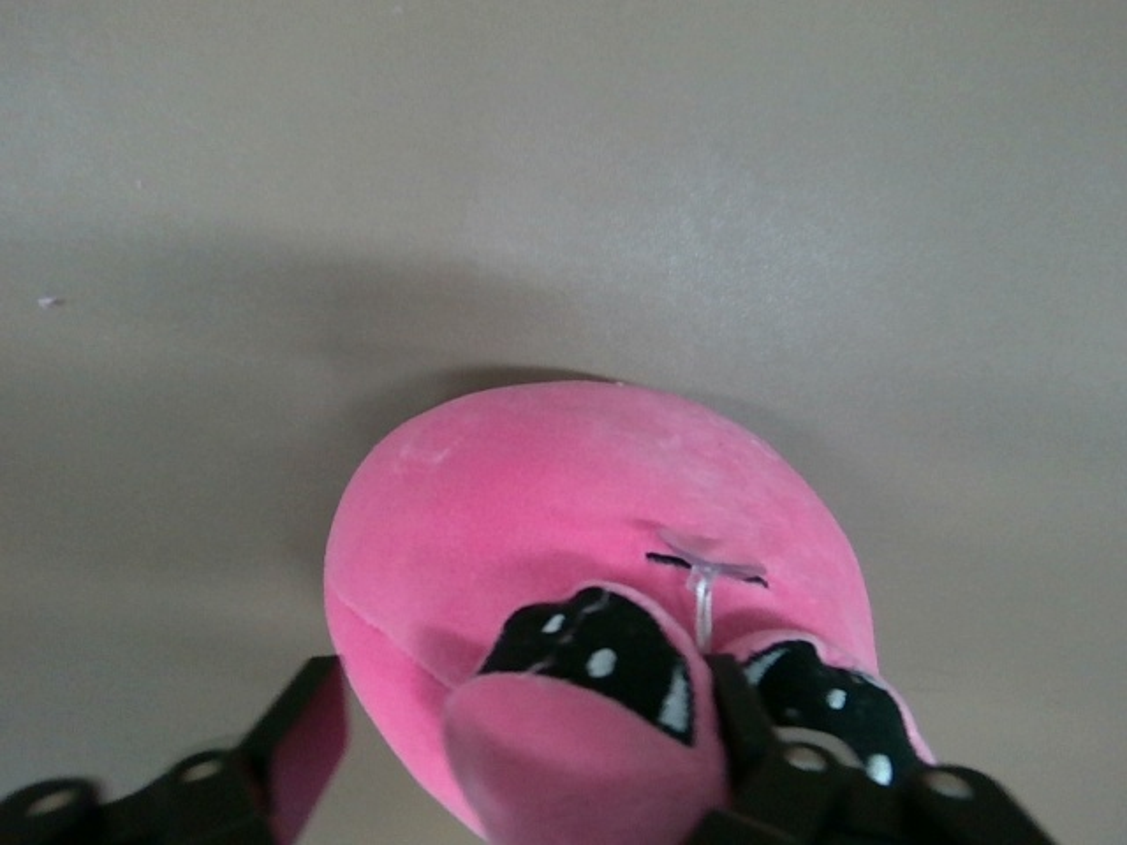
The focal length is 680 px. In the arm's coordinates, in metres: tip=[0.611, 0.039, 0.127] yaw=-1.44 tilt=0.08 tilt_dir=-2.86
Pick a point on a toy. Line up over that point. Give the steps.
Toy: pixel (550, 546)
Going straight down, the gripper lands at: (522, 673)
Offset right in the picture ≈ 0.007 m
Offset up in the picture ≈ 0.018 m
Picture right, in the arm's axes = (cos(yaw), sin(yaw)) = (cos(-1.44), sin(-1.44)) = (0.130, -0.991)
Picture up, in the arm's axes = (-sin(yaw), cos(yaw)) = (0.991, 0.130)
Move = offset right × picture right + offset up × picture up = 0.007 × (0.130, -0.991) + 0.018 × (0.991, 0.130) = (0.019, -0.005) m
Target = tip + move = (0.611, 0.039) + (0.019, -0.005) = (0.630, 0.034) m
Length of the move = √(0.019² + (-0.005)²) = 0.01965 m
Lined up before moving (within 0.02 m)? 0.01965 < 0.02, so yes
